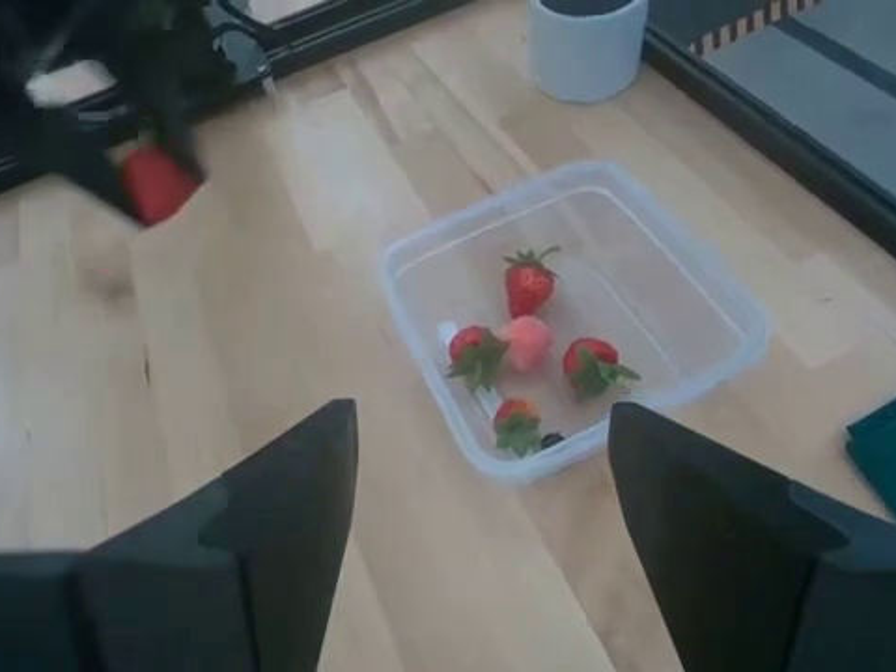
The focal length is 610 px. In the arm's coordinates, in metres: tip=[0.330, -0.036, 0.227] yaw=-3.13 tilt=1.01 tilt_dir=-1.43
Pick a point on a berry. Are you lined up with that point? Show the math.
Berry: pixel (159, 180)
Spot straight below the gripper: (546, 656)
Offset right in the image ≈ -0.152 m
Offset up in the image ≈ 0.175 m
Image right, in the arm's axes = (cos(yaw), sin(yaw)) = (cos(-3.13), sin(-3.13)) = (-1.000, -0.012)
Image up, in the arm's axes = (-sin(yaw), cos(yaw)) = (0.012, -1.000)
Move = offset right × image right + offset up × image up = -0.152 × (-1.000, -0.012) + 0.175 × (0.012, -1.000) = (0.154, -0.173) m
Target = tip + move = (0.330, -0.036) + (0.154, -0.173) = (0.484, -0.209) m
Length of the move = √(0.154² + (-0.173)²) = 0.232 m
Lined up (within 0.02 m)? 0.232 ≥ 0.02, so no
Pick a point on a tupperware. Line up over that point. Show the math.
Tupperware: pixel (577, 308)
Spot straight below the gripper: (546, 656)
Offset right in the image ≈ 0.041 m
Offset up in the image ≈ 0.203 m
Image right, in the arm's axes = (cos(yaw), sin(yaw)) = (cos(-3.13), sin(-3.13)) = (-1.000, -0.012)
Image up, in the arm's axes = (-sin(yaw), cos(yaw)) = (0.012, -1.000)
Move = offset right × image right + offset up × image up = 0.041 × (-1.000, -0.012) + 0.203 × (0.012, -1.000) = (-0.039, -0.203) m
Target = tip + move = (0.330, -0.036) + (-0.039, -0.203) = (0.291, -0.239) m
Length of the move = √((-0.039)² + (-0.203)²) = 0.207 m
Lined up before moving (within 0.02 m)? 0.207 ≥ 0.02, so no
